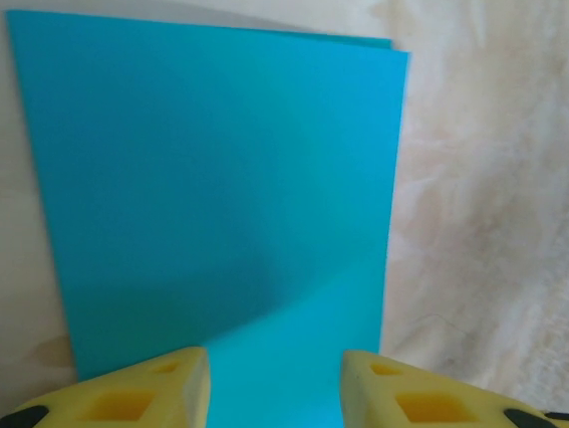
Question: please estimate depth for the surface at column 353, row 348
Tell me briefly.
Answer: 135 millimetres from the camera.

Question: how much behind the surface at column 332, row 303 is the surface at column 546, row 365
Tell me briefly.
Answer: Roughly 213 millimetres farther from the camera.

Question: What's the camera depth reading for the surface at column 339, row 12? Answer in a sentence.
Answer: The camera is 98 millimetres from the surface at column 339, row 12.

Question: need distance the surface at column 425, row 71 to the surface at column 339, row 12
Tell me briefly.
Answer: About 42 millimetres, straight-line.

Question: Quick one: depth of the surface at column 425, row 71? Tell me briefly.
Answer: Depth: 126 millimetres.

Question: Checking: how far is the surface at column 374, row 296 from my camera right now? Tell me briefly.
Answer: Maybe 136 millimetres.

